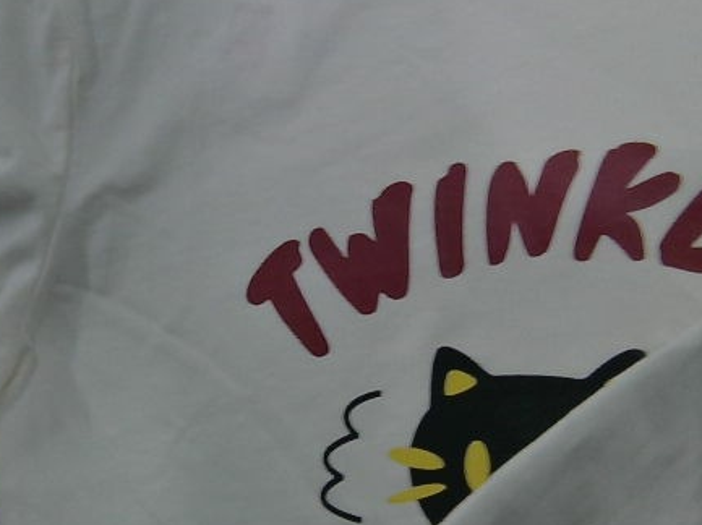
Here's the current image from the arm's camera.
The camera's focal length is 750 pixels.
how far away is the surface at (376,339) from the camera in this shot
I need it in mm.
301 mm or so.
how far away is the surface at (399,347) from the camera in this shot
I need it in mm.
299 mm or so.
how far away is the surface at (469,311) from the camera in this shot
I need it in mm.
295 mm or so.
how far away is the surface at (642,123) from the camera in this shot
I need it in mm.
294 mm or so.
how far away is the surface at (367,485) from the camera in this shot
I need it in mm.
295 mm or so.
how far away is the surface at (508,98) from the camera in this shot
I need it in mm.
306 mm or so.
